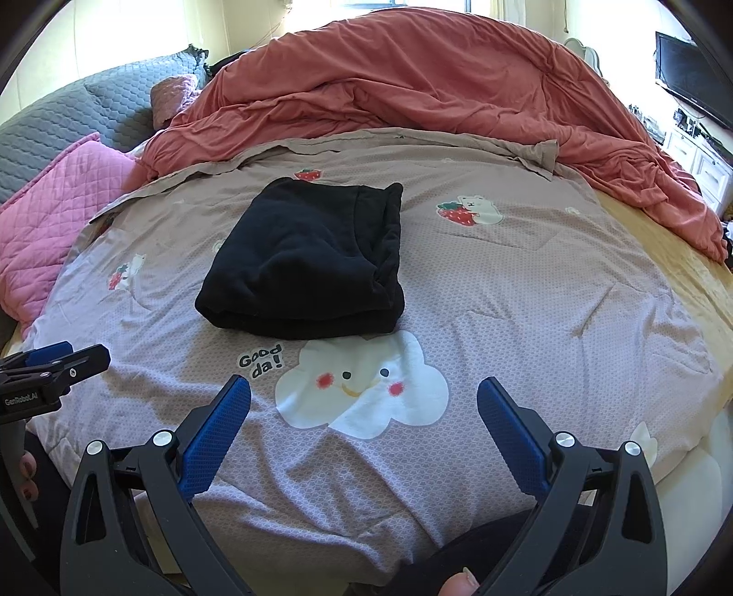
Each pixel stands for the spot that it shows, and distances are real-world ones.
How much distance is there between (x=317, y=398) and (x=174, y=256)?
13.30 inches

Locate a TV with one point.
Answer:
(691, 82)

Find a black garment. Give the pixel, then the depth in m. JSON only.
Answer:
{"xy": [307, 261], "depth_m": 0.233}

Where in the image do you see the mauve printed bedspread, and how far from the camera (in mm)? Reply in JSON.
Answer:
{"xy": [526, 293], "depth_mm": 265}

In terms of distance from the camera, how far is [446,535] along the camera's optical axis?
0.141 metres

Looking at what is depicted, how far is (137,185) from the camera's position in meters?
0.613

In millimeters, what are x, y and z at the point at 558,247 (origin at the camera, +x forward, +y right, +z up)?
(311, 266, 74)

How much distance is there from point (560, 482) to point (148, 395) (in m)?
0.307

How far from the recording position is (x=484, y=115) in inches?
19.84

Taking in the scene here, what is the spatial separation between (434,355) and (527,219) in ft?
0.899

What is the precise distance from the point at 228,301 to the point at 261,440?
0.403 ft

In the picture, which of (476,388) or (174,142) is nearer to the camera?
(476,388)

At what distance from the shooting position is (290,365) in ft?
0.757

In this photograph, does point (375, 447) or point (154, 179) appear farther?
point (154, 179)

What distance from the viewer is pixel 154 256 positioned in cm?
37.7

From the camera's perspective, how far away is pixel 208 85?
1.859 ft

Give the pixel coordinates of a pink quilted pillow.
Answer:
[50,206]

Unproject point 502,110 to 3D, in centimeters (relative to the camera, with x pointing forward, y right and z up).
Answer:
(50.6, 33.9, 46.7)

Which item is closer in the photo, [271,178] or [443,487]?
[443,487]

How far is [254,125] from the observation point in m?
0.559

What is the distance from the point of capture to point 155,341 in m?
0.253

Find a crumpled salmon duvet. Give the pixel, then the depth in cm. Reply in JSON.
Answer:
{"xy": [435, 92], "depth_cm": 54.2}
